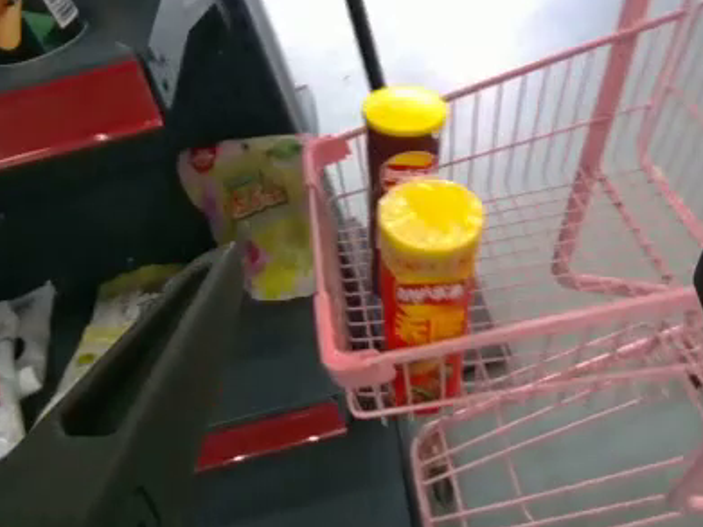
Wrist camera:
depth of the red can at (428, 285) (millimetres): 385
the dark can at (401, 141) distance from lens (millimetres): 468
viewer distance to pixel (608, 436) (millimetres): 1043
